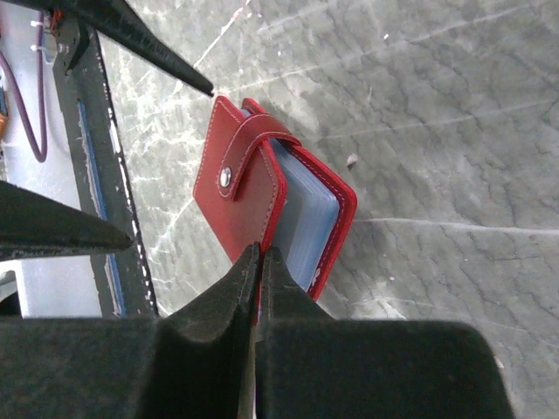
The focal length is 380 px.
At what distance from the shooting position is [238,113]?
18.1cm

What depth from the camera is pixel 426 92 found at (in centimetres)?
14.9

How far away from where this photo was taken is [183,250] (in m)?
0.28

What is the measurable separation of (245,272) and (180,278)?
7.68 inches

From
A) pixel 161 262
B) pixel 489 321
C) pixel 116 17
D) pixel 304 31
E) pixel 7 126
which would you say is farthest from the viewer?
pixel 7 126

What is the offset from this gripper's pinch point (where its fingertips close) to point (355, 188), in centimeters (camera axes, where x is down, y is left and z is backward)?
(-2.8, -4.2, -2.6)

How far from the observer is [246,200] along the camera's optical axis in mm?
162

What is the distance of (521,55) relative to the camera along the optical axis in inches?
4.96

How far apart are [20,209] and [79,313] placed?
38.7 centimetres

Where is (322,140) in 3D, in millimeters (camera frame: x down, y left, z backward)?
(-34, -21, -187)

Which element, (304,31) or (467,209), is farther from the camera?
(304,31)

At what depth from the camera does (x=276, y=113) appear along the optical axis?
208mm

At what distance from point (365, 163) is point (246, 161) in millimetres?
53

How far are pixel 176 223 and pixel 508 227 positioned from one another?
0.23 meters

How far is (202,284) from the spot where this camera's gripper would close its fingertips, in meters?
0.14

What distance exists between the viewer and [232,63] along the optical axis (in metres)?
0.23

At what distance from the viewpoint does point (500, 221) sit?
0.438ft

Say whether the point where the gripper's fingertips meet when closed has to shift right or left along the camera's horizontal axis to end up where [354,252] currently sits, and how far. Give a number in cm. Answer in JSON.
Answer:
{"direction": "right", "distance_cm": 4.1}

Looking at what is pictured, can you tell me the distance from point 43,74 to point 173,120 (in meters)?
0.36

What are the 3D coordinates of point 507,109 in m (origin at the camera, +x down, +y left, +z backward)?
(-0.035, -0.079, -0.130)

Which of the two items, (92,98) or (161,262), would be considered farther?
(92,98)

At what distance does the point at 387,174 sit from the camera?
164mm

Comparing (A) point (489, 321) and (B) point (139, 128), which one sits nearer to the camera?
(A) point (489, 321)

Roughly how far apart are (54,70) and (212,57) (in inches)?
13.52

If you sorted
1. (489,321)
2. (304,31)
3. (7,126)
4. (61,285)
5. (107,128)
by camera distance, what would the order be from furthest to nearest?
(7,126)
(61,285)
(107,128)
(304,31)
(489,321)

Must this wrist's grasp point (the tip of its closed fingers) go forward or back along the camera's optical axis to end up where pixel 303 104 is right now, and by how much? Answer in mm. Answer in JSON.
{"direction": "forward", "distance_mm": 45}

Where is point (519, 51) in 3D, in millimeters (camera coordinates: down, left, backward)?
(-53, -81, -126)
